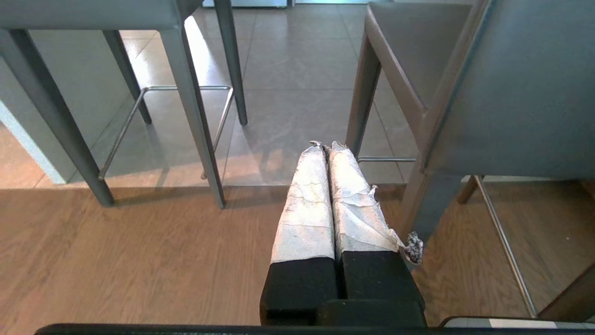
Question: Along the viewing direction, how far away is the spot at pixel (231,99)? Round it.
Answer: 1.12 m

Question: The spot at pixel (478,69) from the spot at pixel (231,99), distance? Round it.
Answer: 1.00 m

Question: the spot at pixel (282,84) vs the spot at pixel (479,230), which is further away
Answer: The spot at pixel (282,84)

Question: How long would a straight line from the spot at pixel (247,112) to the spot at pixel (55,63) be? Round it.
Answer: 0.65 m

Question: How far does the spot at pixel (525,64) lie from the point of view of this shot? Round it.
Answer: 0.21 m

